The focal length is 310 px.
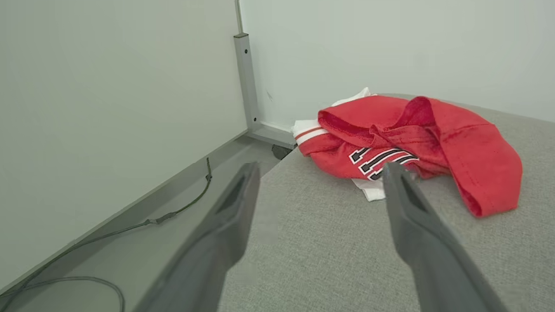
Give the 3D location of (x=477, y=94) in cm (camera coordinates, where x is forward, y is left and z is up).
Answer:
(60.9, -42.7, 13.0)

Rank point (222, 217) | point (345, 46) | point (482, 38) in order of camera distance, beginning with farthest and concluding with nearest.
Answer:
point (345, 46) > point (482, 38) > point (222, 217)

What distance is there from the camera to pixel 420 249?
7.3 cm

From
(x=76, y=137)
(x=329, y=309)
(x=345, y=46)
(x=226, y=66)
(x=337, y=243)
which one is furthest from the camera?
(x=226, y=66)

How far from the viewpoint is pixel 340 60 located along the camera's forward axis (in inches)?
30.39

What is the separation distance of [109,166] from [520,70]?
87.0 cm

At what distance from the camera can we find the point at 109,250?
0.77 m

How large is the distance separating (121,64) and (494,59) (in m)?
0.76

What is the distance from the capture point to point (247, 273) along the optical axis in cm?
28.6

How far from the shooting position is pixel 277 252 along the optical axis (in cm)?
29.7

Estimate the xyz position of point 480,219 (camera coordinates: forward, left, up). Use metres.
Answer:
(0.273, -0.190, -0.060)

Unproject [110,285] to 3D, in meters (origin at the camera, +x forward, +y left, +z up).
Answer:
(0.688, 0.341, -0.265)

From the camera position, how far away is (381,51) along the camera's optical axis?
0.69 meters

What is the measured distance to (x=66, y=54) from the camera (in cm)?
58.6

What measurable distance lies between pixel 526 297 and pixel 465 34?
53.7 cm

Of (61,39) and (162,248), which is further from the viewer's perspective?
(162,248)

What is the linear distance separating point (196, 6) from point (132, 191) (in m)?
0.47

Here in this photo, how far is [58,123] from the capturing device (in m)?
0.61

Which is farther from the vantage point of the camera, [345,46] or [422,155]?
[345,46]

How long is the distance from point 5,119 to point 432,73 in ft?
2.64

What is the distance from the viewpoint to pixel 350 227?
11.76 inches

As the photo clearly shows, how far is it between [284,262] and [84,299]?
1.916 ft

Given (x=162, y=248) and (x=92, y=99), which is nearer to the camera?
(x=92, y=99)
